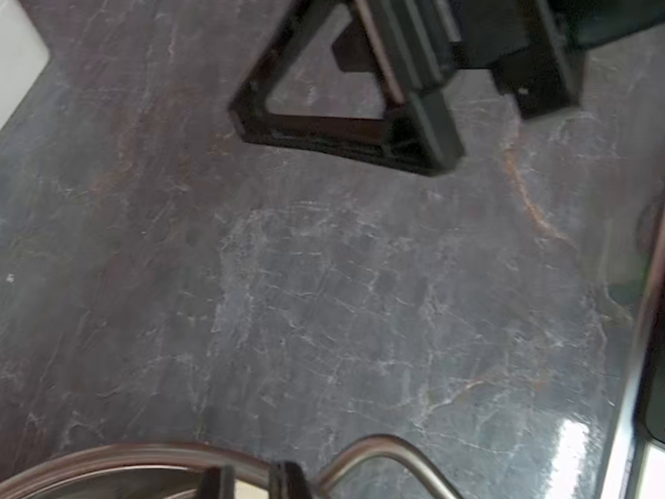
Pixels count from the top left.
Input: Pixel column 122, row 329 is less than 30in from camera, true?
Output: yes
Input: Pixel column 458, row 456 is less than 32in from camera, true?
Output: yes
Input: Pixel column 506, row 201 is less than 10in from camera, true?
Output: no
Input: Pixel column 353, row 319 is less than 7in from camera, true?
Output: no
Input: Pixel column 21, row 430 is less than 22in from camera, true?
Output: yes
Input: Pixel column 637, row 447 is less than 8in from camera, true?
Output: no
